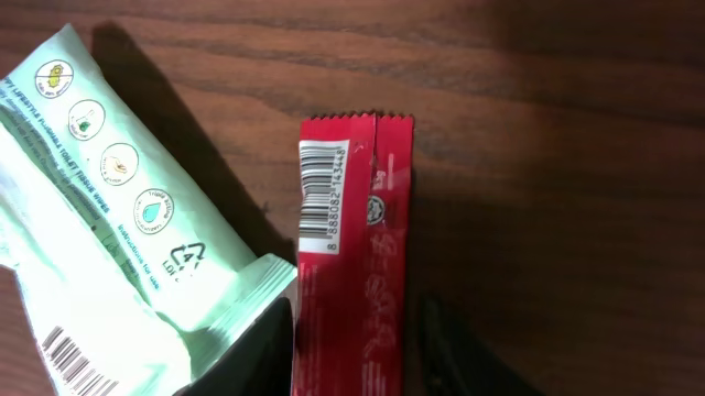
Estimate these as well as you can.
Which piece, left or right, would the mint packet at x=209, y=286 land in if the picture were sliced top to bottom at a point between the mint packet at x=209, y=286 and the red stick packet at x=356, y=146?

Left

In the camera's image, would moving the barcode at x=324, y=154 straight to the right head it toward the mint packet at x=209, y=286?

No

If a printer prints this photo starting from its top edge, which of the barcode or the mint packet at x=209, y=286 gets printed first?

The barcode

